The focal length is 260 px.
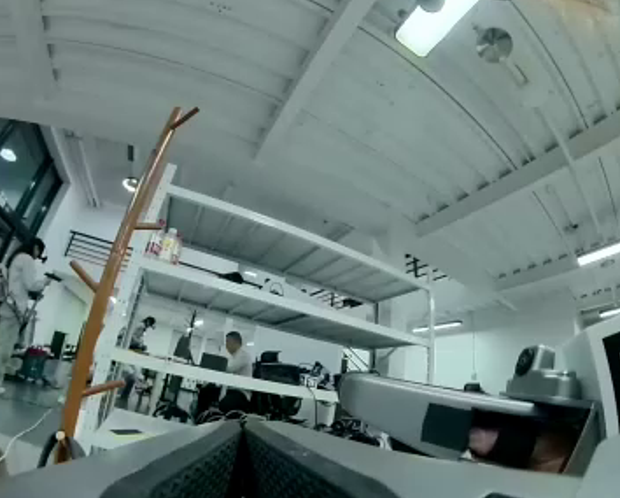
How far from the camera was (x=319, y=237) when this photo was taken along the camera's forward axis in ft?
5.203

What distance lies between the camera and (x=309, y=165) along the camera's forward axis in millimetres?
2498

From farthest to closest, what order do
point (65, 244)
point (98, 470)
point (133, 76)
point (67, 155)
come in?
point (65, 244) → point (67, 155) → point (133, 76) → point (98, 470)

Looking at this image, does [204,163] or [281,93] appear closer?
[281,93]

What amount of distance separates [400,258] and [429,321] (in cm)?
95.6

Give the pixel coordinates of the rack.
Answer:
(118, 269)

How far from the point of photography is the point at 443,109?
1.859 meters

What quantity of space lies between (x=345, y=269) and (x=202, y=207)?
3.448ft

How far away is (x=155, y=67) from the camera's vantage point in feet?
5.082

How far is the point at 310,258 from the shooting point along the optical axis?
1.804 meters

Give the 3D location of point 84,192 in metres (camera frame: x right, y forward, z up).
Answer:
(-6.135, 5.758, 1.895)

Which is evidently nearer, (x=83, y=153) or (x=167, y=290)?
(x=167, y=290)

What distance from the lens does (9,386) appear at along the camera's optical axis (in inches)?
53.17

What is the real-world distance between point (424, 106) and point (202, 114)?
1669mm

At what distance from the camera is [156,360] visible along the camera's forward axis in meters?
0.864

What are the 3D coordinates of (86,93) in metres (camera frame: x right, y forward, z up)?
(-1.709, 1.576, 1.392)

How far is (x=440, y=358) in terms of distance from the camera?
17.675 feet

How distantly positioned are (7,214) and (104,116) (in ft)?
14.061
